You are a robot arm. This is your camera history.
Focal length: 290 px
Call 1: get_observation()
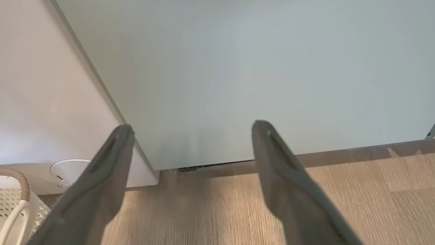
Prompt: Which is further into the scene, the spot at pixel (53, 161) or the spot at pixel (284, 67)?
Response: spot at pixel (53, 161)

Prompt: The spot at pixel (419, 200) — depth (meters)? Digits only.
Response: 0.487

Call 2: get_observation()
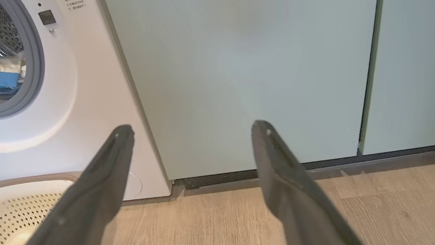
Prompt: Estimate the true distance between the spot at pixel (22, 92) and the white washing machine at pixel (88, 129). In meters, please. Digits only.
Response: 0.147

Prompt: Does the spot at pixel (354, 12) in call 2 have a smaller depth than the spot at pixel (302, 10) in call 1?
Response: No

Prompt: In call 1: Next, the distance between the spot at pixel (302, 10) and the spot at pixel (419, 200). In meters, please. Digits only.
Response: 0.400

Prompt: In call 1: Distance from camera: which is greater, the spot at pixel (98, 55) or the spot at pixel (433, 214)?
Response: spot at pixel (433, 214)

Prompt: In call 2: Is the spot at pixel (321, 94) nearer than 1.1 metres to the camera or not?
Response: Yes

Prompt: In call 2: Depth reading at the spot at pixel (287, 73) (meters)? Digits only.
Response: 0.516

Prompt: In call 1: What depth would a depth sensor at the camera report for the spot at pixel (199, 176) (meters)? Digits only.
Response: 0.554

